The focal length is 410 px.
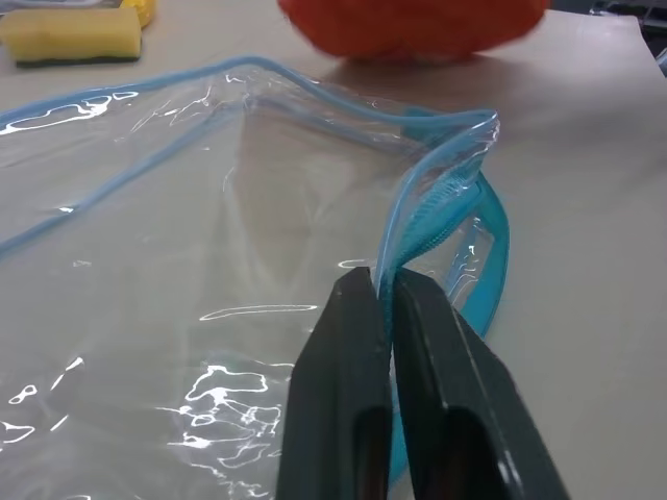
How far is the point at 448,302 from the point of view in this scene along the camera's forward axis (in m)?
0.076

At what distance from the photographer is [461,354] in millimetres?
65

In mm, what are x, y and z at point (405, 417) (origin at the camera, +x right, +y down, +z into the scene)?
(13, 29, 72)

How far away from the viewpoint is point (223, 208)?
0.684 feet

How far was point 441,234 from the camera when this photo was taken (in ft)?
0.346

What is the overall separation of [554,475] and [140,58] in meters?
0.452

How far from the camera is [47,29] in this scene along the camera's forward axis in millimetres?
357

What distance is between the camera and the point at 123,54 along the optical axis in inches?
14.59

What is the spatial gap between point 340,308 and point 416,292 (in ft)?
0.050

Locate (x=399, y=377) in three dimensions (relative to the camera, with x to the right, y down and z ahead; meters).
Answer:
(0.012, 0.023, 0.075)

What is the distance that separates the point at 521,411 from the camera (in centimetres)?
5.9

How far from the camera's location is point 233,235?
19.5 centimetres

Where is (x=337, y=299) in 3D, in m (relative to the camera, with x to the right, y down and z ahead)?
(0.001, 0.009, 0.078)

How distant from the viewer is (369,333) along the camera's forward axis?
2.66 inches

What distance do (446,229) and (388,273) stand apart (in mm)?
28
